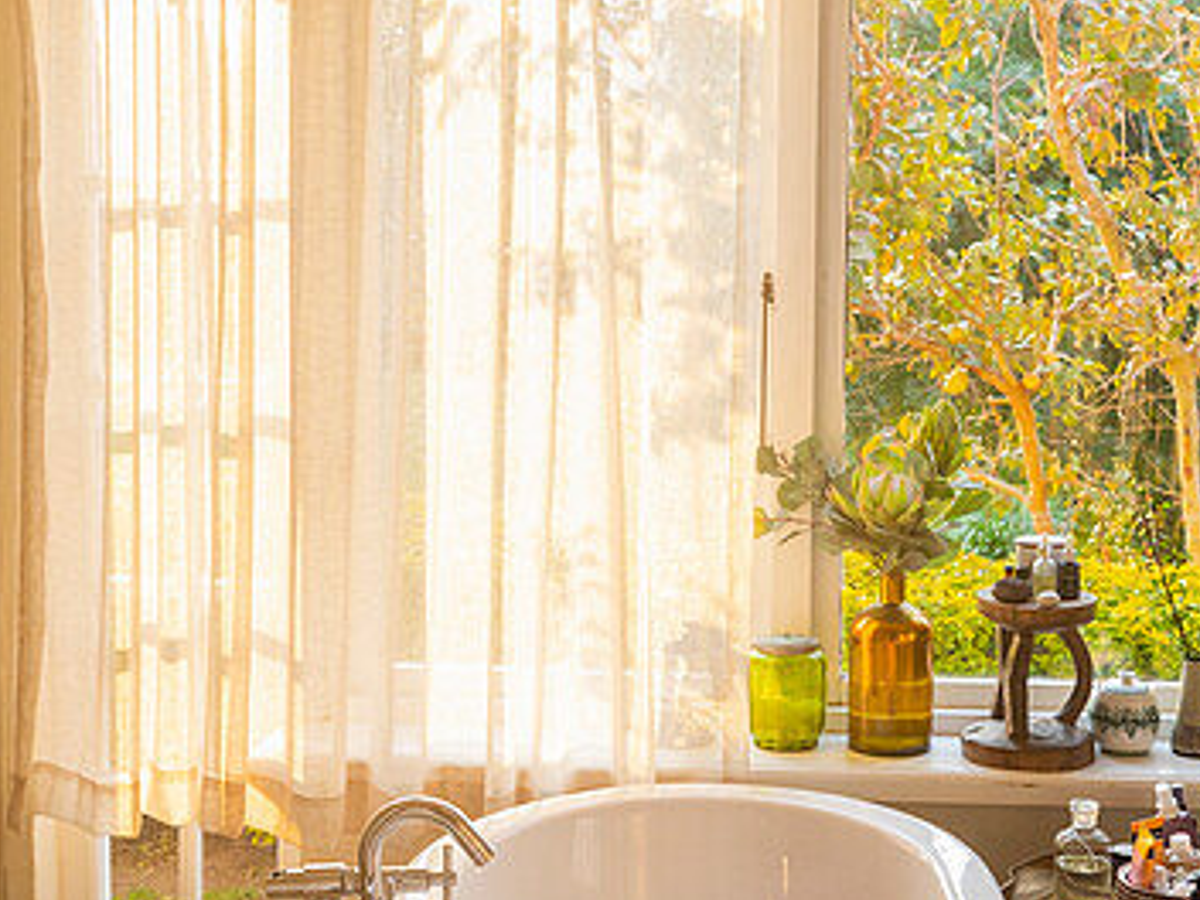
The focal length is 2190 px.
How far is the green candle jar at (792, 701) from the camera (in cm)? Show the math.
Endpoints: (787, 633), (787, 755)
True size ≈ 18.4 cm
Size in pixels = 755 − 633 = 122 px
Depth = focal length × true size / size in pixels = 2190 × 18.4 / 122 = 330.3 cm
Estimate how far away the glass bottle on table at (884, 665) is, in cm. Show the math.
Endpoints: (893, 570), (893, 759)
True size ≈ 28.4 cm
Size in pixels = 759 − 570 = 189 px
Depth = focal length × true size / size in pixels = 2190 × 28.4 / 189 = 329.1 cm
